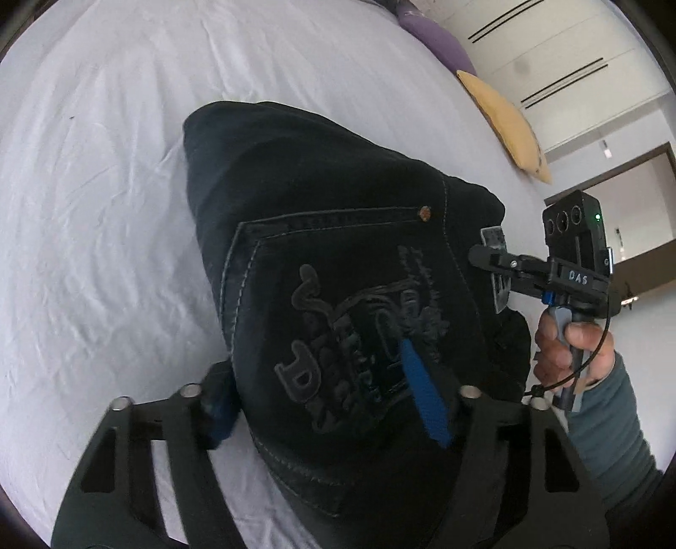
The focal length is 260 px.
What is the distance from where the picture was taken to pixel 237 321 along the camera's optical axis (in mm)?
89

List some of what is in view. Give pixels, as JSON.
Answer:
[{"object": "white bed sheet", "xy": [105, 210]}]

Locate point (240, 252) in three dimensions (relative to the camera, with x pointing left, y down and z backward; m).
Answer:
(0.034, -0.008, -0.095)

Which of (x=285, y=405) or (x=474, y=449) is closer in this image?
(x=474, y=449)

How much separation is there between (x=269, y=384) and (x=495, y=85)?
2.767m

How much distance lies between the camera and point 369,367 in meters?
0.110

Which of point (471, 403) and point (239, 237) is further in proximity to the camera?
point (239, 237)

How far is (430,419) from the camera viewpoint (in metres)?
0.073

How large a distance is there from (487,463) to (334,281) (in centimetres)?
8.7

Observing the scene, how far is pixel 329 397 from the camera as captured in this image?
0.313ft

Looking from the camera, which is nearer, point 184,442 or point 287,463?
point 184,442

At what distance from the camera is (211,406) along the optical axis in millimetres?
67

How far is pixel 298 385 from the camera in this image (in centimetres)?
8.9

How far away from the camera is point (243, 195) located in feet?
0.328

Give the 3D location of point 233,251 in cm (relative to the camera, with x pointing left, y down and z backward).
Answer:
(3.7, -0.9, -9.5)

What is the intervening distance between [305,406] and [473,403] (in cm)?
5.8

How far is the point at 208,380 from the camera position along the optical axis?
0.259 ft
